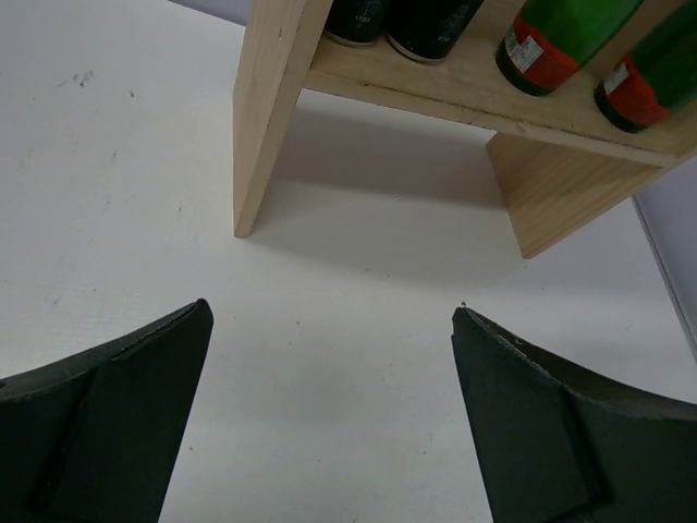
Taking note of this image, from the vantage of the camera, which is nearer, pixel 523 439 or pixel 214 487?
pixel 523 439

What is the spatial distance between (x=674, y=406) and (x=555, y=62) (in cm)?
32.7

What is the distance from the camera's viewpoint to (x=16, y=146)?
0.392m

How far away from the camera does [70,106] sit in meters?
0.429

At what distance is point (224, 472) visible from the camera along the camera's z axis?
1.113 feet

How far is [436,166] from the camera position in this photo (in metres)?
0.590

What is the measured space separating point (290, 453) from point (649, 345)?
528 millimetres

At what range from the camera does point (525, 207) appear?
574mm

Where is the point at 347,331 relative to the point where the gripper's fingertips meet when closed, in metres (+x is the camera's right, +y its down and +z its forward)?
(0.007, 0.051, 0.283)

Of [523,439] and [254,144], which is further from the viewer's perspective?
[254,144]

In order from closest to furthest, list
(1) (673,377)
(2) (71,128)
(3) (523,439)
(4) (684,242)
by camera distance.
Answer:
(3) (523,439)
(2) (71,128)
(1) (673,377)
(4) (684,242)

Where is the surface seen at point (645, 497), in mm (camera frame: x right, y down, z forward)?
(41, 32, 57)

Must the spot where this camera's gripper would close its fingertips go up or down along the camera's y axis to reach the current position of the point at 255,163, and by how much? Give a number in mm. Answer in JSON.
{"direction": "up", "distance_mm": 98}

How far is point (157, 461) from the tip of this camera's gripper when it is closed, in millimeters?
68

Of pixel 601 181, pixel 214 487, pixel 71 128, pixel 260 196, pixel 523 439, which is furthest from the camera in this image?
pixel 601 181

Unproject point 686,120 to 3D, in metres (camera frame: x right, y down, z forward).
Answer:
(0.322, -0.136, 0.399)

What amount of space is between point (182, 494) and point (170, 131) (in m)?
0.353

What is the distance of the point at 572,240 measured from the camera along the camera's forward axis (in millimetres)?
633

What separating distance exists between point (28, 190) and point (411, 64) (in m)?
0.349

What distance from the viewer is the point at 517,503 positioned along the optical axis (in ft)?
0.305

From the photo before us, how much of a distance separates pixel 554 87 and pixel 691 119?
0.158 meters

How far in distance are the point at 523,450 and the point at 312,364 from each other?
0.326 metres

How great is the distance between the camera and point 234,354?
0.382 metres

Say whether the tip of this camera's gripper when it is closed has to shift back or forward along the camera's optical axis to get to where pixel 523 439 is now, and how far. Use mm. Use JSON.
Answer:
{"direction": "back", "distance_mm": 59}

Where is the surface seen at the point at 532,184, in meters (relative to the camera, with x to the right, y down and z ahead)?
(0.245, -0.105, 0.562)

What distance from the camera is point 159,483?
112 mm

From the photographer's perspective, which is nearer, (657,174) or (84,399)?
(84,399)
